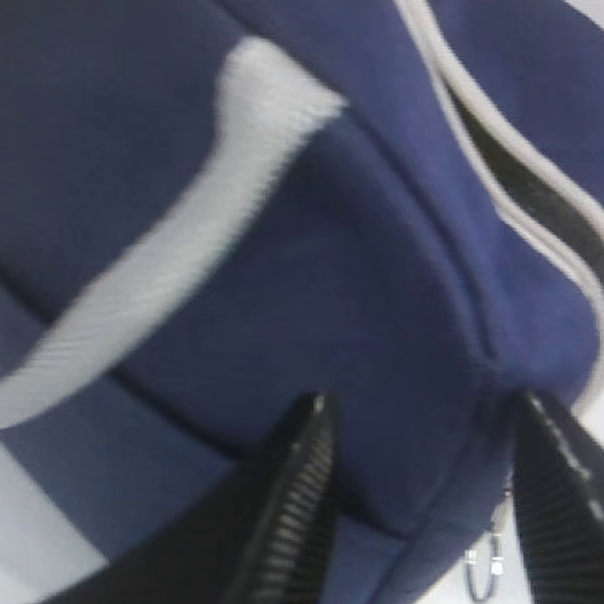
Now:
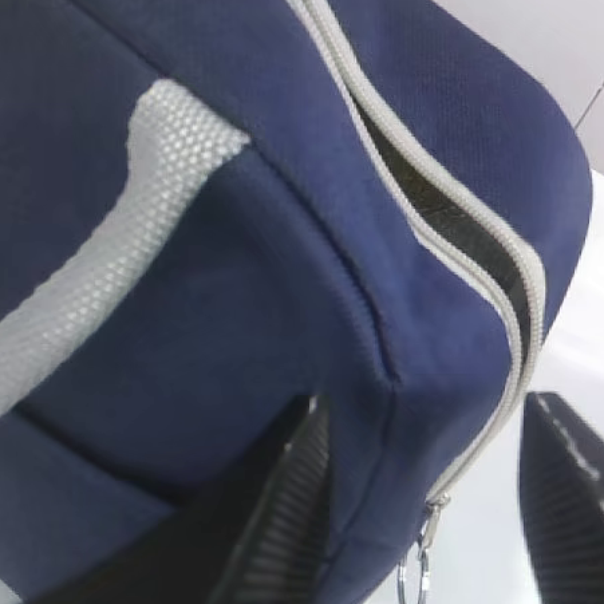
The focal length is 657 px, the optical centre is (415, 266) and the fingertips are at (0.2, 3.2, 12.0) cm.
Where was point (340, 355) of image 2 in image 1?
[433, 330]
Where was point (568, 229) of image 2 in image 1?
out of view
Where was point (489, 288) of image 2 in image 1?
[576, 269]
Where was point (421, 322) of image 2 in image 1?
[510, 300]
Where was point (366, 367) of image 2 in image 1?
[460, 344]
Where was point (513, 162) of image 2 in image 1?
[601, 136]
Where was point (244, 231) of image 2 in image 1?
[337, 198]
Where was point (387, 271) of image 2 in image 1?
[478, 246]
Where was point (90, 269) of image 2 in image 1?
[180, 233]
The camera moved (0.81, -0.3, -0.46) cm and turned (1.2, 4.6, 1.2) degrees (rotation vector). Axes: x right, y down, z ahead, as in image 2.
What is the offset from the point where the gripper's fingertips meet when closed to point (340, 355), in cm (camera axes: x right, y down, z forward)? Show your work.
Same point in image 1: (433, 330)
Lens distortion: small
Without the rotation = (433, 330) rotated by (-1.2, -4.6, -1.2) degrees = (382, 344)
Parallax in x = 382 - 340 = 42 px
Pixels from centre = 382 - 415 = -33 px
Depth = (focal length * move right - pixels from centre * move ahead) / parallax = (657 * 0.81 - (-33) * (-0.46)) / 42 = (532.17 - 15.18) / 42 = 516.99 / 42 = 12.3 cm
Right of the camera = (x - centre x) * depth / focal length = (340 - 415) * 12.3 / 657 = -1.4 cm
Down from the camera = (y - centre y) * depth / focal length = (355 - 266) * 12.3 / 657 = 1.7 cm
From the fingertips = (right, down, depth) - fingertips = (-1.4, 1.7, 12.3) - (0.2, 3.2, 12.0) = (-1.6, -1.5, 0.3) cm
Would the fingertips close on that exact spot? maybe
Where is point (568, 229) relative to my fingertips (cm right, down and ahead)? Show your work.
Same point in image 1: out of view, so can't triangulate
Depth ≈ 20.2 cm
Right of the camera = (x - centre x) * depth / focal length = (568 - 415) * 20.2 / 657 = 4.7 cm
Down from the camera = (y - centre y) * depth / focal length = (229 - 266) * 20.2 / 657 = -1.1 cm
From the fingertips = (right, down, depth) - fingertips = (4.7, -1.1, 20.2) - (0.2, 3.2, 12.0) = (4.5, -4.3, 8.2) cm
Would the fingertips close on that exact spot? no
